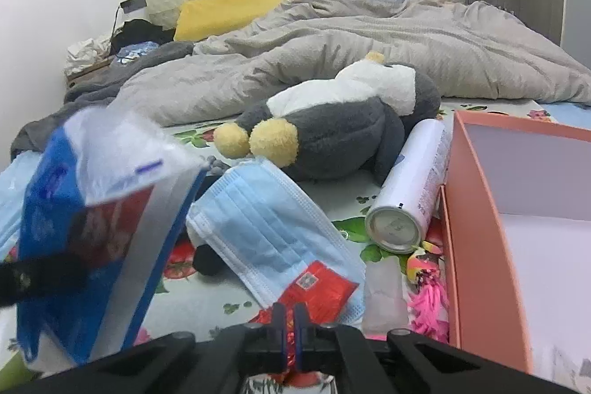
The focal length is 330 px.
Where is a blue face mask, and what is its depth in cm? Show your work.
Position in the image: (254, 215)
Endpoints: (247, 288), (325, 215)
Span in the image = √((325 − 247)² + (288 − 215)²) = 107 px
True span ≈ 9.6 cm
Distance = focal length × true span / span in the image = 330 × 9.6 / 107 = 29.6 cm
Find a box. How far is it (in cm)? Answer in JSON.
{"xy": [539, 201], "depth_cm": 29.1}
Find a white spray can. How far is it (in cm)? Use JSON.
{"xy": [398, 219], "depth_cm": 28.7}
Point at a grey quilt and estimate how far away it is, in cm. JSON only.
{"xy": [475, 50], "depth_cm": 51.1}
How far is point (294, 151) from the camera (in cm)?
31.0
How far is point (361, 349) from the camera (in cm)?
8.1
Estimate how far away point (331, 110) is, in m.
0.32
